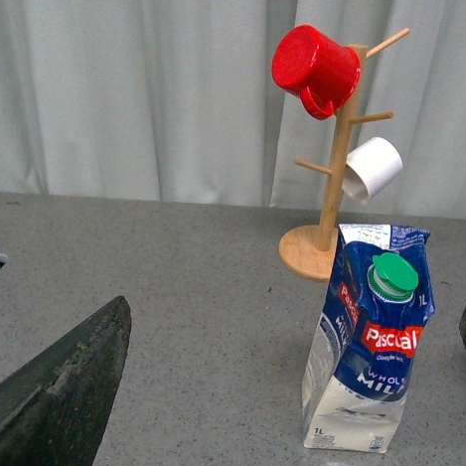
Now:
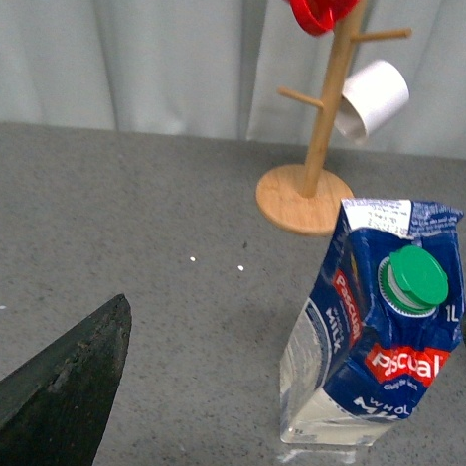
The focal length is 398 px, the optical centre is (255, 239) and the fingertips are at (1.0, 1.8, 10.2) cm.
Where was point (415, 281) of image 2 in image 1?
[392, 273]
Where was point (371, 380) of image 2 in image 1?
[366, 353]
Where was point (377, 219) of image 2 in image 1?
[364, 236]
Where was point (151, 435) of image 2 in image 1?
[192, 438]
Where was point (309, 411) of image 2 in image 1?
[325, 403]
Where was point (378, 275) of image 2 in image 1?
[367, 274]
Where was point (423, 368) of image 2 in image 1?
[405, 342]
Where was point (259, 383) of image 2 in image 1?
[284, 399]
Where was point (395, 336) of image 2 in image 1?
[382, 317]
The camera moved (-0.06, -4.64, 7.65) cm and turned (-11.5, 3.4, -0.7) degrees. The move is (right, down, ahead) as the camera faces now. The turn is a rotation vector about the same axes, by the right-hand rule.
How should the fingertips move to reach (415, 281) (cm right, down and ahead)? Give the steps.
In image 1: (392, 273)
Lens distortion: small
Without the rotation = (392, 273) rotated by (11.5, -3.4, 0.7) degrees = (366, 194)
Parallax in y = 194 - 281 = -87 px
Pixels from centre = 194 - 239 = -45 px
Depth = (focal length * move down - pixels from centre * move ahead) / parallax = (398 * (-4.64) - (-45) * 7.65) / (-87) = (-1846.72 - (-344.25)) / (-87) = -1502.47 / (-87) = 17.3 cm
Right of the camera = (x - centre x) * depth / focal length = (415 - 255) * 17.3 / 398 = 7.0 cm
Down from the camera = (y - centre y) * depth / focal length = (281 - 239) * 17.3 / 398 = 1.8 cm
Offset = (right, down, depth) - fingertips = (7.0, 1.8, 17.3) - (1.0, 1.8, 10.2) = (6.0, 0.0, 7.1) cm
Between the fingers? no
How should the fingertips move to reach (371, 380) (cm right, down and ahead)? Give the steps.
In image 1: (366, 353)
Lens distortion: small
Without the rotation = (366, 353) rotated by (11.5, -3.4, 0.7) degrees = (337, 270)
Parallax in y = 270 - 380 = -110 px
Pixels from centre = 270 - 239 = 31 px
Depth = (focal length * move down - pixels from centre * move ahead) / parallax = (398 * (-4.64) - 31 * 7.65) / (-110) = (-1846.72 - 237.15) / (-110) = -2083.87 / (-110) = 18.9 cm
Right of the camera = (x - centre x) * depth / focal length = (371 - 255) * 18.9 / 398 = 5.5 cm
Down from the camera = (y - centre y) * depth / focal length = (380 - 239) * 18.9 / 398 = 6.7 cm
Offset = (right, down, depth) - fingertips = (5.5, 6.7, 18.9) - (1.0, 1.8, 10.2) = (4.5, 4.9, 8.7) cm
Between the fingers? no
